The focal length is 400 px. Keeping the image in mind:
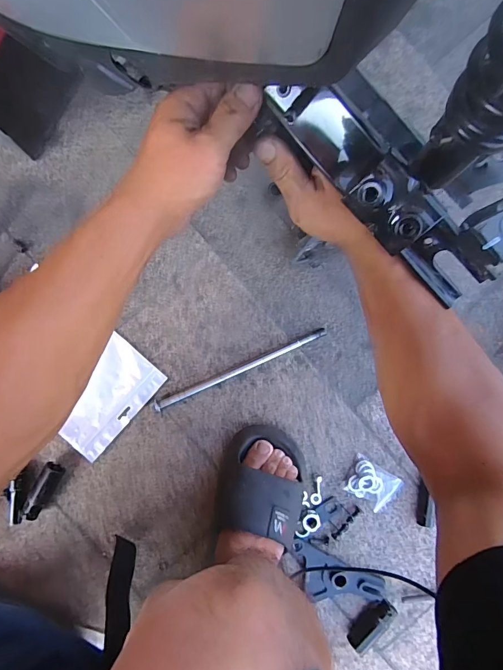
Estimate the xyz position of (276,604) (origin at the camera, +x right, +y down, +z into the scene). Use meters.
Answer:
(0.013, 0.144, 0.206)

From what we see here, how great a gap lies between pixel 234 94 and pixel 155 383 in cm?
38.2

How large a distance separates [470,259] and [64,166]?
0.527 m

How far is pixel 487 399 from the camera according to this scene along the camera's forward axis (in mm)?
279

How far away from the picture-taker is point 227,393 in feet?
1.853

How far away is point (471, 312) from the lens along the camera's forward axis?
59.1 centimetres

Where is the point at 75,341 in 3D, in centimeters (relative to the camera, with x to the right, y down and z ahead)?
(-10.9, 0.4, 24.4)

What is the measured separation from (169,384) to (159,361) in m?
0.035

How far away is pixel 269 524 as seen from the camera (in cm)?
48.9

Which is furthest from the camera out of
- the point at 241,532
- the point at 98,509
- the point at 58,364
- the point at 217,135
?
the point at 98,509

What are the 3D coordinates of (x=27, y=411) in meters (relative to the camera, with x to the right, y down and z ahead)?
(-0.129, 0.044, 0.225)

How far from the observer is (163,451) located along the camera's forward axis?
556 millimetres

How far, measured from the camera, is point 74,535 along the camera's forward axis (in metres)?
0.542

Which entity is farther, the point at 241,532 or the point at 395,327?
the point at 241,532

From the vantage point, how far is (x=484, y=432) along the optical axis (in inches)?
10.78

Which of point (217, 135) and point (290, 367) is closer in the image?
point (217, 135)

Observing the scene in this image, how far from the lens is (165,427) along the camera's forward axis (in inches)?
21.94

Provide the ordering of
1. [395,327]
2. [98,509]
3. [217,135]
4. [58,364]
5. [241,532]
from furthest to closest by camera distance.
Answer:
[98,509]
[241,532]
[395,327]
[217,135]
[58,364]

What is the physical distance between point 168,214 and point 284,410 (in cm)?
36.5

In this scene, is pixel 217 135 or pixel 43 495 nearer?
pixel 217 135

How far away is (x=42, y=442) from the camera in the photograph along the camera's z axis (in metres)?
0.238

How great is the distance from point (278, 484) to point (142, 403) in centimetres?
21.7

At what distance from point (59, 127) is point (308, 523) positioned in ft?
2.131
